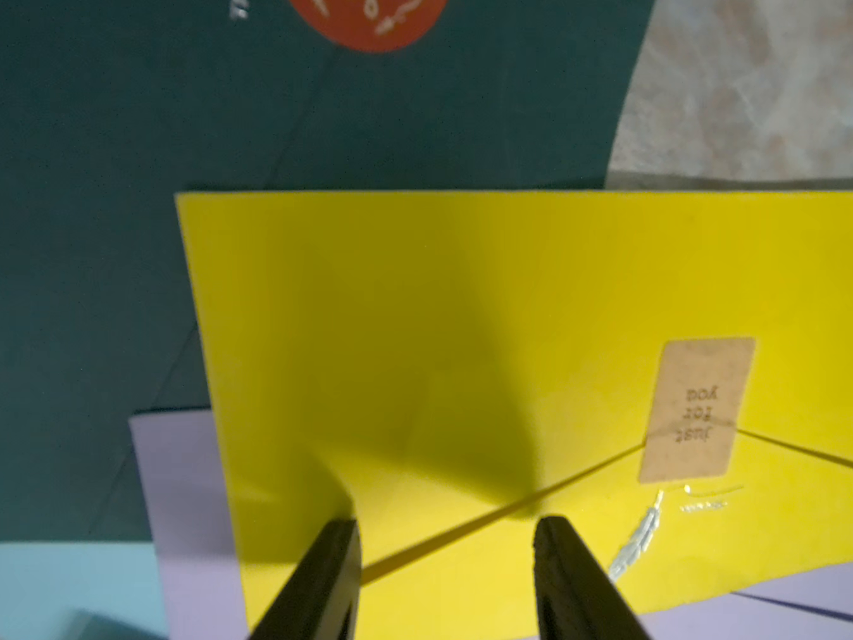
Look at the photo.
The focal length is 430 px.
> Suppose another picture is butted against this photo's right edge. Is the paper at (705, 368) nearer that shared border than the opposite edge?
yes
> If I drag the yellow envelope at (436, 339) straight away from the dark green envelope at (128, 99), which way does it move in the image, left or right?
right
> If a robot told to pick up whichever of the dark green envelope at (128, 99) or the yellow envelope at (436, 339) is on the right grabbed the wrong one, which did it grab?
the dark green envelope
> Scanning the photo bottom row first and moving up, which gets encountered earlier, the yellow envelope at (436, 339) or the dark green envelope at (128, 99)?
the yellow envelope
